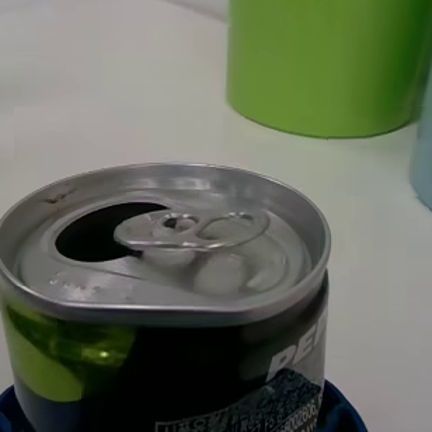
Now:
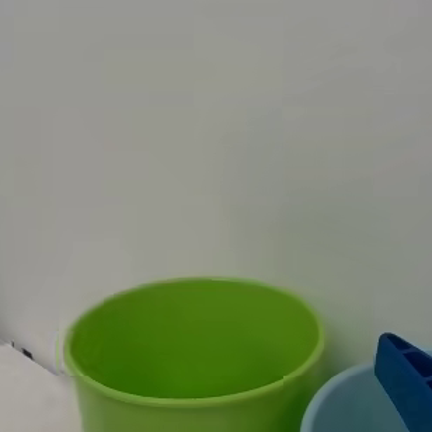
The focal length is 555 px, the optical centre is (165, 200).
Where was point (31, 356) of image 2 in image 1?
out of view
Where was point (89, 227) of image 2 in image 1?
out of view
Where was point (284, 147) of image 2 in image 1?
out of view
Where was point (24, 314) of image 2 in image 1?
out of view
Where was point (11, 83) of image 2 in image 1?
out of view
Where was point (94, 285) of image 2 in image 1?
out of view
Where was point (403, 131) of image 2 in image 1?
out of view
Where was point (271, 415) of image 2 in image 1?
out of view
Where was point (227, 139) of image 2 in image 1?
out of view
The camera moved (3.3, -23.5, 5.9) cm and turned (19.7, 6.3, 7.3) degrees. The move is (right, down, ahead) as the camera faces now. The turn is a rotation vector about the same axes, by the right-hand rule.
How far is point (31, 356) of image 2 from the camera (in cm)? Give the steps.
Same point in image 1: out of view, so can't triangulate
Depth ≈ 78.8 cm
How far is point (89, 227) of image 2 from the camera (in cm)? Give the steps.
Same point in image 1: out of view, so can't triangulate
Depth ≈ 59.5 cm
